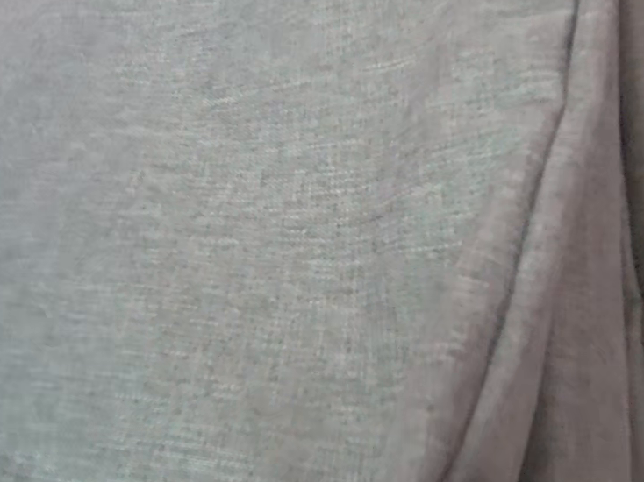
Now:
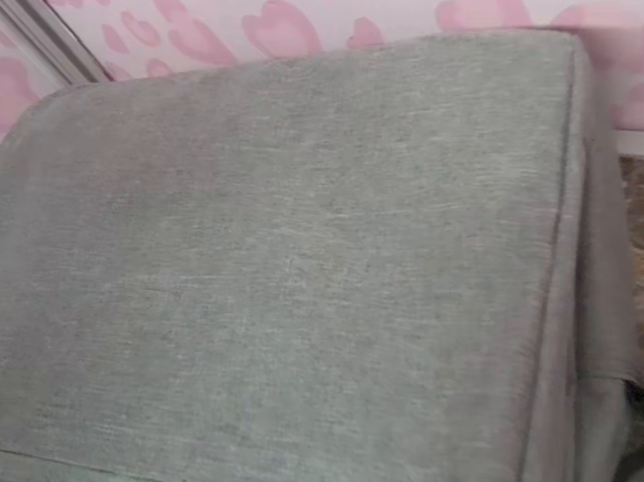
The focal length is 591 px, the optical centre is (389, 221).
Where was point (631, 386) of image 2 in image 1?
out of view
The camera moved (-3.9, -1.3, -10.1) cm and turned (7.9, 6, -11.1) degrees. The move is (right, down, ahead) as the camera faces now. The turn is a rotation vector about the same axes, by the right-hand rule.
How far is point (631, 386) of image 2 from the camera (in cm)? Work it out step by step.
Match in image 1: out of view, so can't triangulate
Estimated depth ~ 26.0 cm
